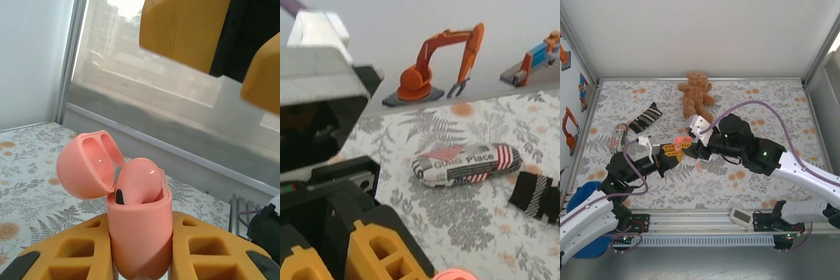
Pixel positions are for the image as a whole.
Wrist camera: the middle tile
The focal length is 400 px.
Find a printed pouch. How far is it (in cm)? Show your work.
Position in the image: (466, 162)
Endpoints: (414, 171), (520, 156)
Apparent size = sqrt((520 - 414)^2 + (171 - 156)^2) = 107 px
True size ≈ 16.0 cm
Distance from the camera = focal length * true size / apparent size = 400 * 16.0 / 107 = 59.8 cm
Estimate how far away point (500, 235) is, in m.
0.53
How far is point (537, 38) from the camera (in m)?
0.79
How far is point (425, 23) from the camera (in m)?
0.67
